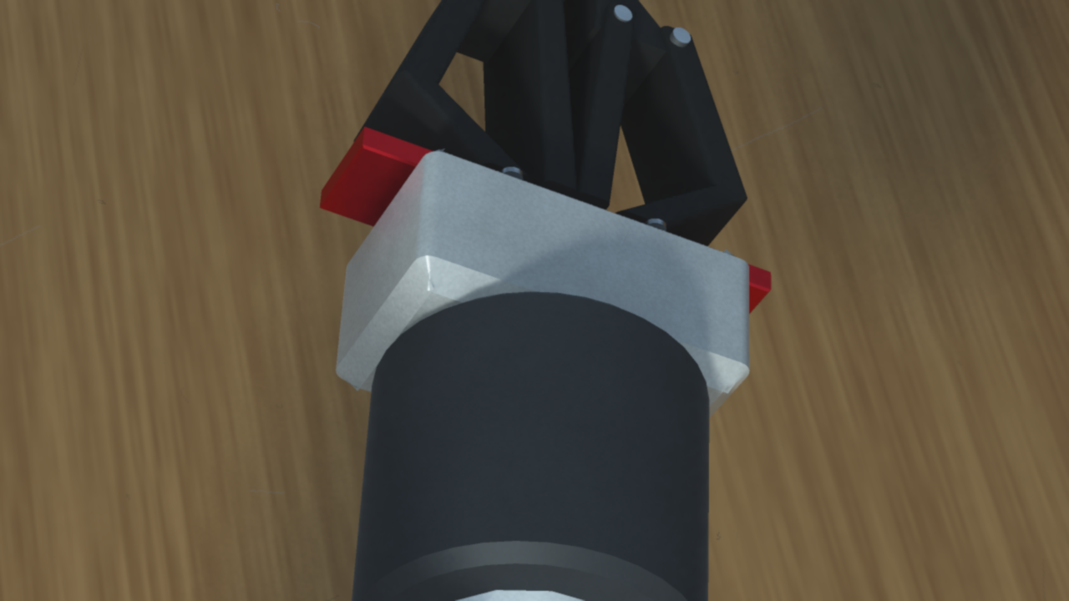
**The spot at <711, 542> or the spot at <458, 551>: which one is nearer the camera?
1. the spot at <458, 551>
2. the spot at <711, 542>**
1

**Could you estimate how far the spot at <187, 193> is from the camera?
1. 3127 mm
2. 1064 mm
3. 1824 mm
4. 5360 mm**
2

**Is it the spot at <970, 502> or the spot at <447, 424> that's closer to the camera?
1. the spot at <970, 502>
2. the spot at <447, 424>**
2

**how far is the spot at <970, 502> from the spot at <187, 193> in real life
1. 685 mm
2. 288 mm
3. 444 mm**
2

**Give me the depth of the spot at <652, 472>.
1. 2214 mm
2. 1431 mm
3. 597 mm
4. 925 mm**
3

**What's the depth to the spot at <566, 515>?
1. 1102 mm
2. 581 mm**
2

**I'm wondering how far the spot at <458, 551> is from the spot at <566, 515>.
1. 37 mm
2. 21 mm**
2

